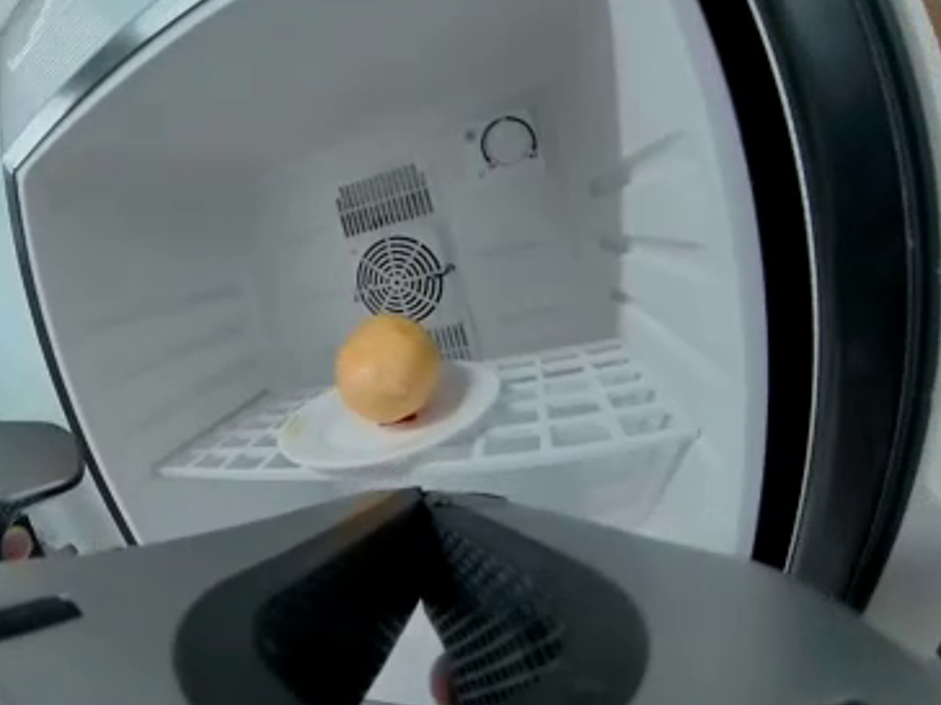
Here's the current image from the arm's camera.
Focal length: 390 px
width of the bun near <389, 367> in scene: 64 millimeters.
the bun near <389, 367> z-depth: 218 millimeters.
